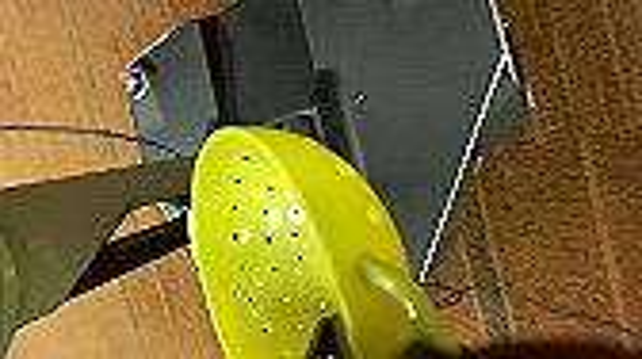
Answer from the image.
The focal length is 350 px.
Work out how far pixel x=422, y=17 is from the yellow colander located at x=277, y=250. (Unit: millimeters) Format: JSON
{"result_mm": 349}
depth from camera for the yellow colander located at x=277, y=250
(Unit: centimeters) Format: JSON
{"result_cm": 19.8}
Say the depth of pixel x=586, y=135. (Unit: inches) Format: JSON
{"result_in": 23.1}
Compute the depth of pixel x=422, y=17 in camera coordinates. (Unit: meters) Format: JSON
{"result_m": 0.411}
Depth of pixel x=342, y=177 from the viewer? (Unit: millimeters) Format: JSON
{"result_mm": 149}
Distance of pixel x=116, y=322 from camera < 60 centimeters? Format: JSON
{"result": false}
